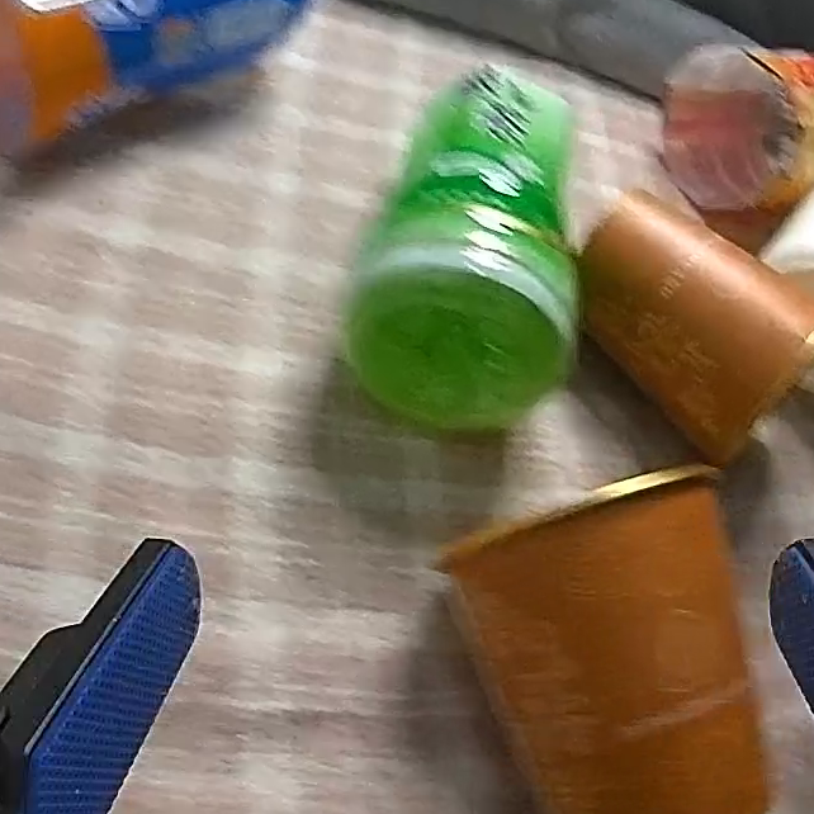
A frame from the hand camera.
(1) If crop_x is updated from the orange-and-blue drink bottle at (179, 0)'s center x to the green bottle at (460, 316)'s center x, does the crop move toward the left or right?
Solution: Right
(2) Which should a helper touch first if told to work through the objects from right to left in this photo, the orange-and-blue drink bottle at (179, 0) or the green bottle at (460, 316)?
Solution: The green bottle
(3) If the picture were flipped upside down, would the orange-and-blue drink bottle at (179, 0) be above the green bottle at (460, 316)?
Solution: No
